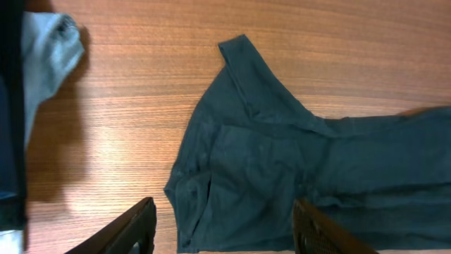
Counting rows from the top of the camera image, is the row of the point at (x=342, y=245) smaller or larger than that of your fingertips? Larger
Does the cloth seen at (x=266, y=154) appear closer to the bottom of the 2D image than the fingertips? No
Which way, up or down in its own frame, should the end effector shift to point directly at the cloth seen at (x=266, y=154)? Down
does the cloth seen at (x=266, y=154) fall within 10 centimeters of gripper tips No
